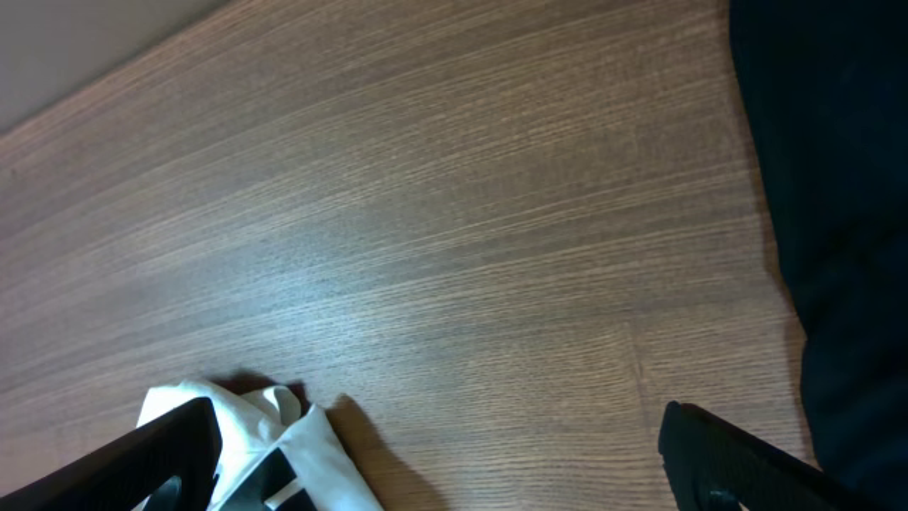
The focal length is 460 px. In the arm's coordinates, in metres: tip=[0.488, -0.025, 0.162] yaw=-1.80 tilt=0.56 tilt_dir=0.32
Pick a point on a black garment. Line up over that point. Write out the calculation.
Black garment: pixel (817, 48)
Going straight down, the gripper lands at: (546, 329)
Gap right in the image ≈ 0.127 m
Gap up in the image ≈ 0.136 m
Image right, in the arm's axes = (cos(yaw), sin(yaw)) = (cos(-1.80), sin(-1.80)) = (-0.227, -0.974)
Image up, in the arm's axes = (-sin(yaw), cos(yaw)) = (0.974, -0.227)
Move = gap right × image right + gap up × image up = 0.127 × (-0.227, -0.974) + 0.136 × (0.974, -0.227) = (0.104, -0.155) m
New position = tip + move = (0.488, -0.025) + (0.104, -0.155) = (0.592, -0.180) m
Length of the move = √(0.104² + (-0.155)²) = 0.187 m
Lined up to begin with (within 0.02 m)? 0.187 ≥ 0.02, so no
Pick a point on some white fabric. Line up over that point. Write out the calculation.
White fabric: pixel (263, 426)
Going straight down, the gripper lands at: (546, 329)
Gap right in the image ≈ -0.175 m
Gap up in the image ≈ -0.067 m
Image right, in the arm's axes = (cos(yaw), sin(yaw)) = (cos(-1.80), sin(-1.80)) = (-0.227, -0.974)
Image up, in the arm's axes = (-sin(yaw), cos(yaw)) = (0.974, -0.227)
Move = gap right × image right + gap up × image up = -0.175 × (-0.227, -0.974) + (-0.067) × (0.974, -0.227) = (-0.026, 0.186) m
New position = tip + move = (0.488, -0.025) + (-0.026, 0.186) = (0.462, 0.161) m
Length of the move = √((-0.026)² + 0.186²) = 0.188 m
Lined up to begin with (within 0.02 m)? 0.188 ≥ 0.02, so no
